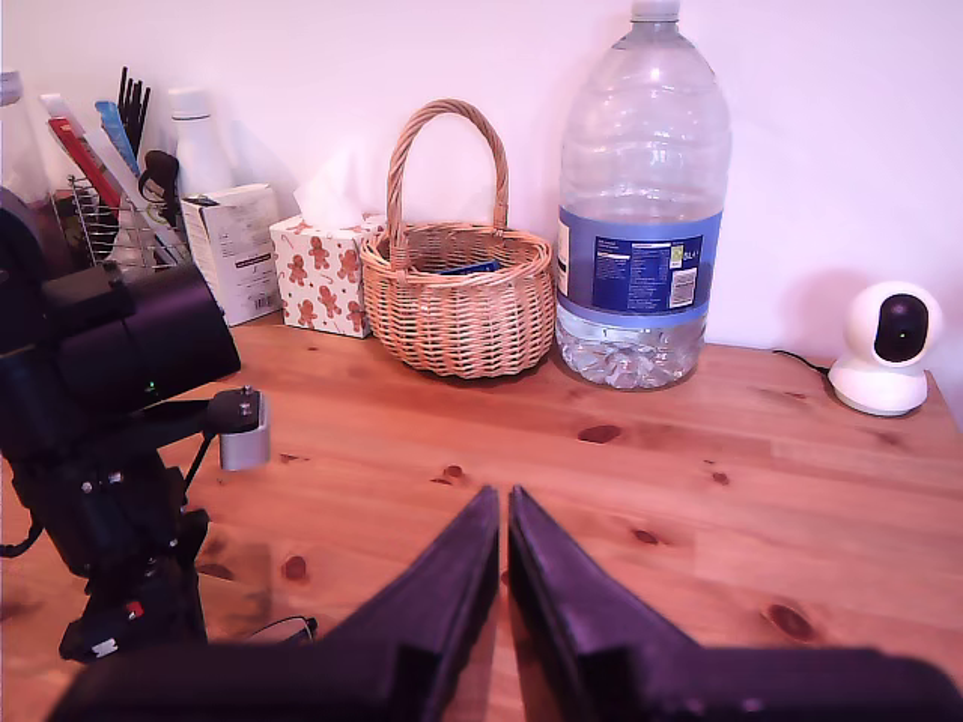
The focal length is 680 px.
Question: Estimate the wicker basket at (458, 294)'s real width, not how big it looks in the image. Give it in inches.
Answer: 7.2

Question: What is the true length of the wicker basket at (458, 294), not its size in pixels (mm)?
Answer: 274

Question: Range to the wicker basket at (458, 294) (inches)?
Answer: 25.3

